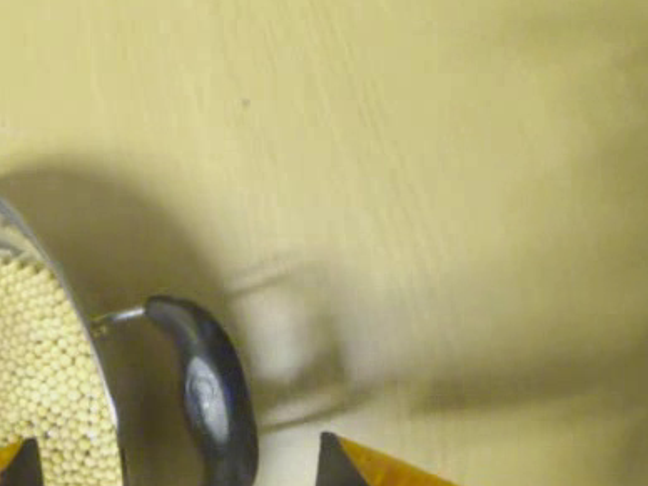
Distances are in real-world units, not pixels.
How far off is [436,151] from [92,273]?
0.163 metres

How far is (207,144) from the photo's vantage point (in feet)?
0.750

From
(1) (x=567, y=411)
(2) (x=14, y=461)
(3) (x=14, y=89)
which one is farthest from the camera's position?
(3) (x=14, y=89)

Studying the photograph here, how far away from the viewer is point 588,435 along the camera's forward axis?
0.587 ft

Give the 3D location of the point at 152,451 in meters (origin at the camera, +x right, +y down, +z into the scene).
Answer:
(-0.069, 0.103, 0.207)

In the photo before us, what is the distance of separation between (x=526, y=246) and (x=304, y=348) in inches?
3.81

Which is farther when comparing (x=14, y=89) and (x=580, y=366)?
(x=14, y=89)

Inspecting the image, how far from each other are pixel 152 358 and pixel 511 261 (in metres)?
0.153

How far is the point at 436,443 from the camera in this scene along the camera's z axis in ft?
0.626

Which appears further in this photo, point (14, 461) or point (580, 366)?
point (580, 366)

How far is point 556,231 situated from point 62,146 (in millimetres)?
234

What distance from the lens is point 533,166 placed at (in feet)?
0.658

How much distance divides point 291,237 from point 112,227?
85mm

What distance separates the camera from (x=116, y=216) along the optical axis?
0.232 meters

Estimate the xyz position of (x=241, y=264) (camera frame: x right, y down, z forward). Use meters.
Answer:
(-0.033, 0.010, 0.217)

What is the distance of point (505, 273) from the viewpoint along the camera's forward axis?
7.75 inches

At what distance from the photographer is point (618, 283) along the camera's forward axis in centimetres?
18.7

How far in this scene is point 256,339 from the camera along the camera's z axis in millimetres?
211

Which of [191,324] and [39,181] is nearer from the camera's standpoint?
[191,324]

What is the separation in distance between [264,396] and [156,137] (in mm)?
140

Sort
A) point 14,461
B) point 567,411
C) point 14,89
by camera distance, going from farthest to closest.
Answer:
1. point 14,89
2. point 567,411
3. point 14,461

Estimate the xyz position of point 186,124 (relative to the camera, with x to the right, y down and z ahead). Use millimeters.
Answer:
(-61, -62, 233)

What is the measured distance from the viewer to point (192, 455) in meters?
0.204
